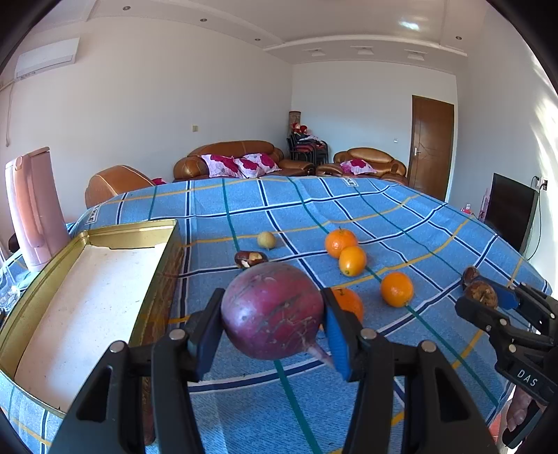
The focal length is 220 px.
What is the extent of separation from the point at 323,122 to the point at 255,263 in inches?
177.92

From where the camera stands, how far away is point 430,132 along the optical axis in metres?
2.859

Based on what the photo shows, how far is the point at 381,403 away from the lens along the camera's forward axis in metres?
0.042

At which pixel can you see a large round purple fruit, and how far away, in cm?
[272,309], 8.5 cm

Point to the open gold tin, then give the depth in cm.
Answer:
(133,231), 28.7 cm

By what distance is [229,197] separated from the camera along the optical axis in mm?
423

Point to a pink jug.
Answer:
(33,206)

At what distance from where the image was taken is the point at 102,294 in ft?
0.656

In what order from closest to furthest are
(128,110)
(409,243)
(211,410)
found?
(211,410) < (409,243) < (128,110)

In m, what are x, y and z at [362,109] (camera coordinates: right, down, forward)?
(1.764, -2.546, 3.358)

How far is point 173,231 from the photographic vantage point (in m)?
0.257

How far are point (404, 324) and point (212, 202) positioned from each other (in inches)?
15.18

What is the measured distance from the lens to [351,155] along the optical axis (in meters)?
3.508

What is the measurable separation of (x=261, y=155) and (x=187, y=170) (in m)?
1.177

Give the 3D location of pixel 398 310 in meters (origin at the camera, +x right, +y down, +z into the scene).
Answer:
(0.138, 0.079, 0.197)

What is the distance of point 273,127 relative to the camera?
3.824 m

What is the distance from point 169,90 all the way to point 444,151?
4694 millimetres

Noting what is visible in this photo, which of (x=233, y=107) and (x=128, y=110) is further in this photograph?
(x=233, y=107)

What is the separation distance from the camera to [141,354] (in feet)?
0.211

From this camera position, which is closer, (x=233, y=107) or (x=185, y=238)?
(x=185, y=238)
